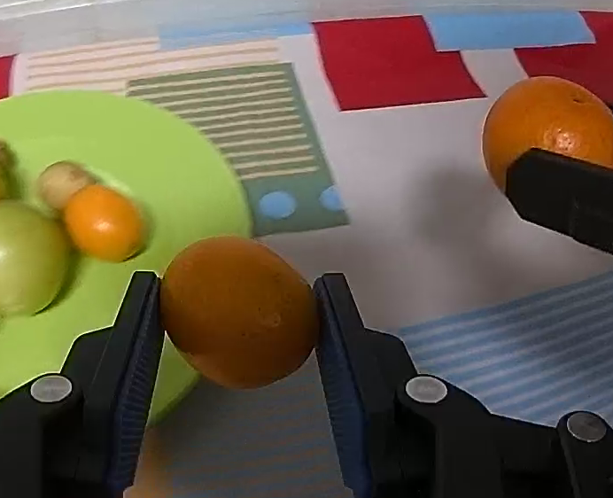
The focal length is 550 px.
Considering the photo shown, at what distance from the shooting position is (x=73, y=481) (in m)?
0.068

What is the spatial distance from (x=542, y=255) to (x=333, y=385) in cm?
19.7

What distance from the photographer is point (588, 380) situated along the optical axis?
8.61 inches

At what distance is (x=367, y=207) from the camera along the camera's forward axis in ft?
0.899

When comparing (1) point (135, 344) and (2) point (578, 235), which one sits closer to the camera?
(1) point (135, 344)

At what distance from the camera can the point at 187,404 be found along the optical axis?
20.4 cm

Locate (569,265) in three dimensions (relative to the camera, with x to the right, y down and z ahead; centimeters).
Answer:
(13.5, 1.3, 25.8)

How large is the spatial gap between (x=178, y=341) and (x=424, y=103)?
0.265 metres

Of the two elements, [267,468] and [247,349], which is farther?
[267,468]

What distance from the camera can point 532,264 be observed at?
257 millimetres

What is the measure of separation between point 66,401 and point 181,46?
30.5cm

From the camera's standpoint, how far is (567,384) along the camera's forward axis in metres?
0.218

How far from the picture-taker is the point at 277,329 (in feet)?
0.359

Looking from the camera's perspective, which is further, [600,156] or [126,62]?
[126,62]

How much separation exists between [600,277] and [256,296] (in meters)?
0.218

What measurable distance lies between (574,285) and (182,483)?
0.652 feet

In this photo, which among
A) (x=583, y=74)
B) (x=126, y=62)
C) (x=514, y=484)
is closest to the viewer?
(x=514, y=484)

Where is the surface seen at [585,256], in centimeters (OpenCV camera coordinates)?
(14.7, 1.0, 26.1)

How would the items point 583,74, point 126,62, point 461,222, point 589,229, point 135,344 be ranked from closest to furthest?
point 135,344
point 589,229
point 461,222
point 126,62
point 583,74

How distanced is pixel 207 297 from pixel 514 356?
167mm

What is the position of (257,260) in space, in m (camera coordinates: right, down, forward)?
(-0.010, 0.002, 0.113)

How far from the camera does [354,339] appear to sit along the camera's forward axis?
0.327 ft

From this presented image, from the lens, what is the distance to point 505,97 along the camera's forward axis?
0.478ft
